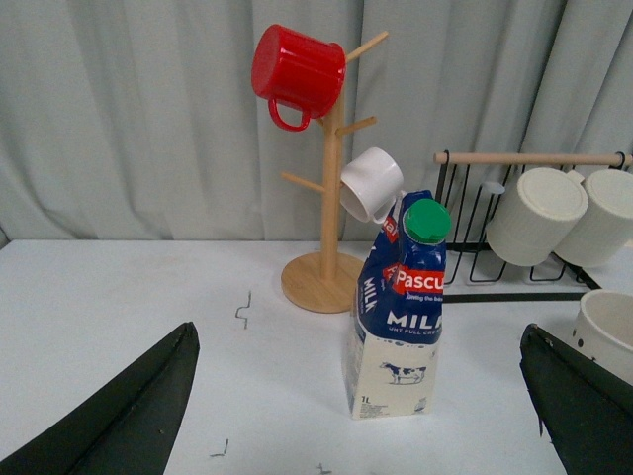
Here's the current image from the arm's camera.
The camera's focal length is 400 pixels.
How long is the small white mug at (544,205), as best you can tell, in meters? 0.126 meters
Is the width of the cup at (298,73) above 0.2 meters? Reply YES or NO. NO
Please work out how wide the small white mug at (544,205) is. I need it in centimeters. 7.5 centimeters
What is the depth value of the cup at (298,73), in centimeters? 35.8 centimeters
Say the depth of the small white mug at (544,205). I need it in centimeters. 41.7 centimeters
